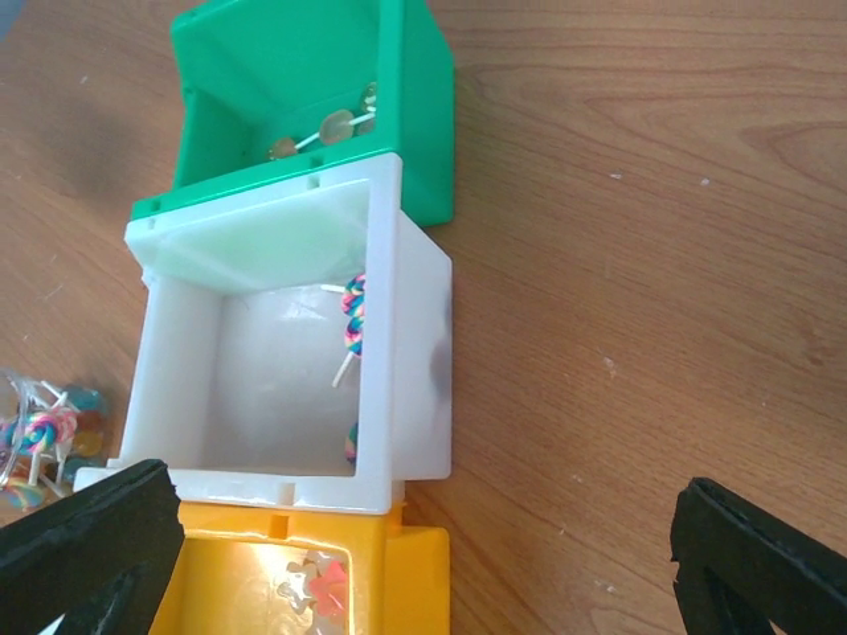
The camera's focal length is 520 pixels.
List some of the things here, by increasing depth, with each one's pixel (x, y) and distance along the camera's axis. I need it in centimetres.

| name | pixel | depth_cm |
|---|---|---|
| red star candy | [330, 590] | 22.1 |
| yellow plastic bin | [238, 570] | 24.8 |
| clear plastic candy bag | [48, 431] | 29.0 |
| white plastic bin | [241, 348] | 29.0 |
| rainbow lollipop | [45, 429] | 29.1 |
| rainbow lollipop | [24, 496] | 29.2 |
| green plastic bin | [254, 73] | 29.5 |

